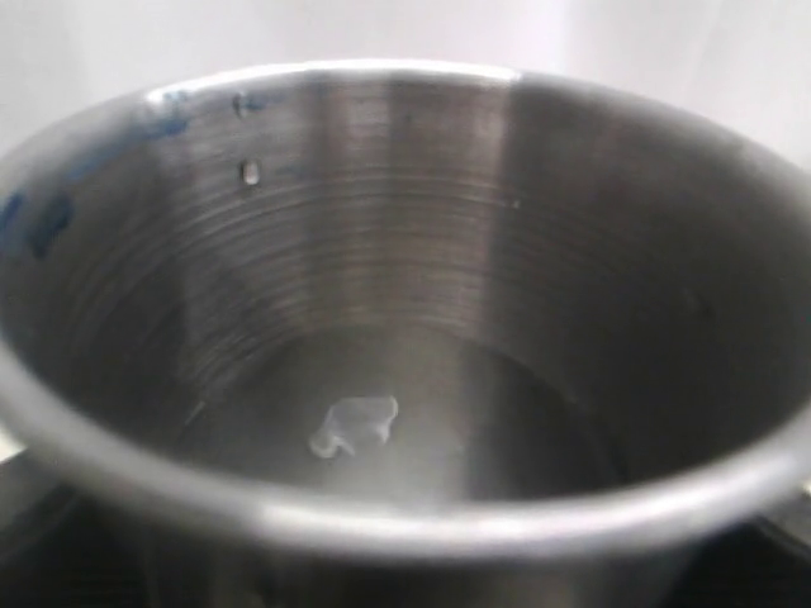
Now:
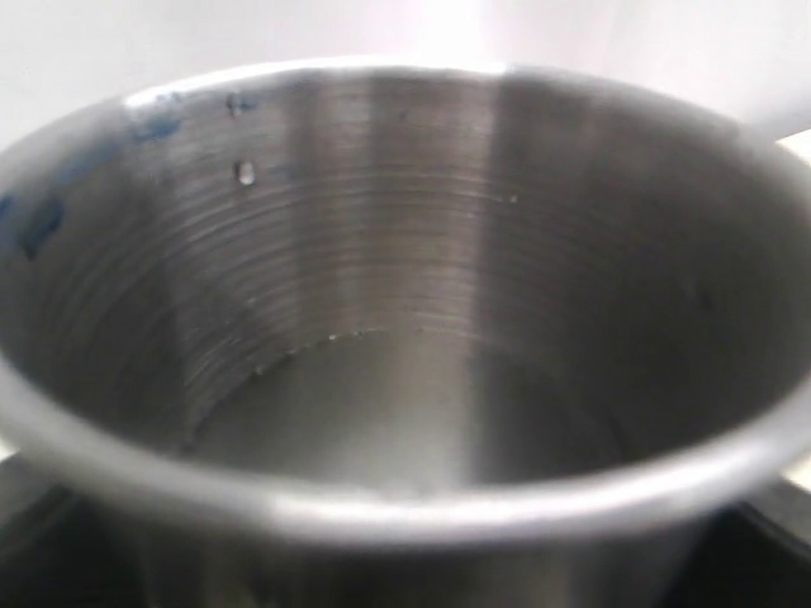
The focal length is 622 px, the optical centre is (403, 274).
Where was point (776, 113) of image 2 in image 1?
out of view
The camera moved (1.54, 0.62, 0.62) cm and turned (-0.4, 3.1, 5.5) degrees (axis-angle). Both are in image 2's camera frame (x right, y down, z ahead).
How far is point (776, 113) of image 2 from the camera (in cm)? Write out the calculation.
Match in image 1: out of view, so can't triangulate
Estimated depth: about 43.0 cm
